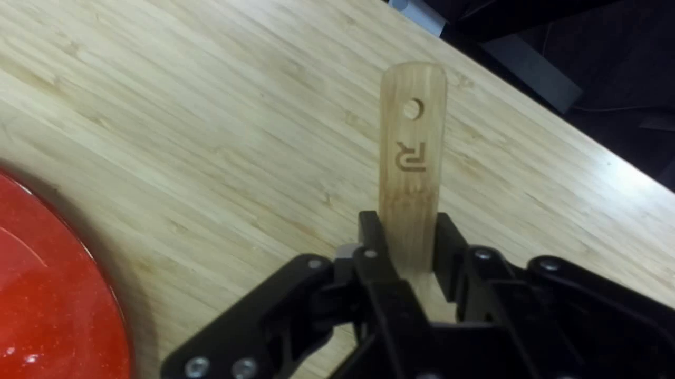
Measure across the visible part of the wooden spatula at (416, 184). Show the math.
Real span ≈ 2.3 cm
Edge pixels: (379, 183), (438, 185)
Apparent span = √((438 - 379)² + (185 - 183)²) = 59 px
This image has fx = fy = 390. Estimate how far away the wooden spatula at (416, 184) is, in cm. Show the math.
Depth = focal length · real span / apparent span = 390 · 2.3 / 59 = 15.2 cm
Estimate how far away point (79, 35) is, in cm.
21.3
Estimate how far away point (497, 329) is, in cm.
9.3
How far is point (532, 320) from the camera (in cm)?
8.9
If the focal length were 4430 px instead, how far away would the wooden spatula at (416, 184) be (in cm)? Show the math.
Depth = focal length · real span / apparent span = 4430 · 2.3 / 59 = 172.7 cm
